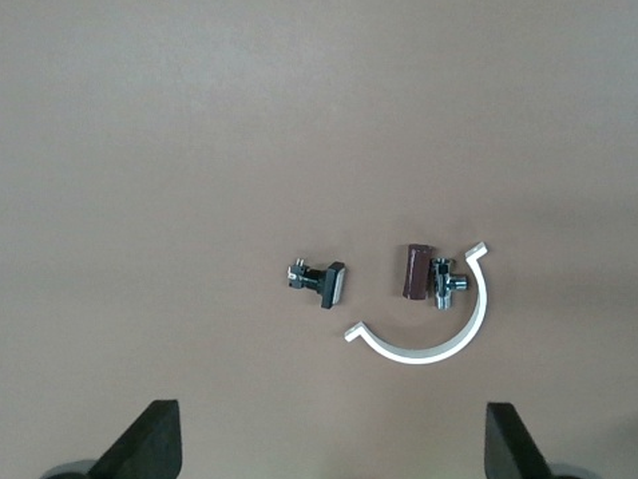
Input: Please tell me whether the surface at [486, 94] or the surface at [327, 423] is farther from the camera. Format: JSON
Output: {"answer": "surface at [327, 423]"}
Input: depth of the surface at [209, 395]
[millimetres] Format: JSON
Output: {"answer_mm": 692}
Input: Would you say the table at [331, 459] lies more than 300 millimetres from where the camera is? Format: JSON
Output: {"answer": true}
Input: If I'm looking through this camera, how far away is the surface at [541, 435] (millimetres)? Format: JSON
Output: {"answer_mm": 636}
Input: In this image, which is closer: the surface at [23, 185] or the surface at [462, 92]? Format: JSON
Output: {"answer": "surface at [462, 92]"}
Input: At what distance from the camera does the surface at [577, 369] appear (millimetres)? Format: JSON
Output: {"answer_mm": 609}
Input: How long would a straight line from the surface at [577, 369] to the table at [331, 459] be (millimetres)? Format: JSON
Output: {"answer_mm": 336}
